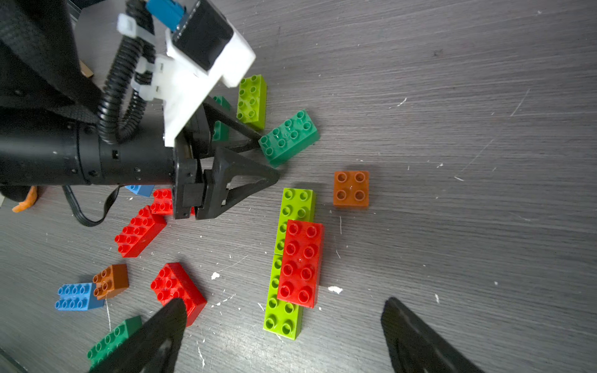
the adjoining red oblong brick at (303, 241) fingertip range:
8.8 cm
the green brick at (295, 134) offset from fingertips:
right: 0.6 cm / up: 3.5 cm / forward: 16.6 cm
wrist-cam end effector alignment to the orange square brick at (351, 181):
right: 5.9 cm / up: 0.4 cm
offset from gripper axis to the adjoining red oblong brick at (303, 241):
right: 1.3 cm / down: 3.2 cm
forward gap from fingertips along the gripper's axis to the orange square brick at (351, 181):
11.8 cm
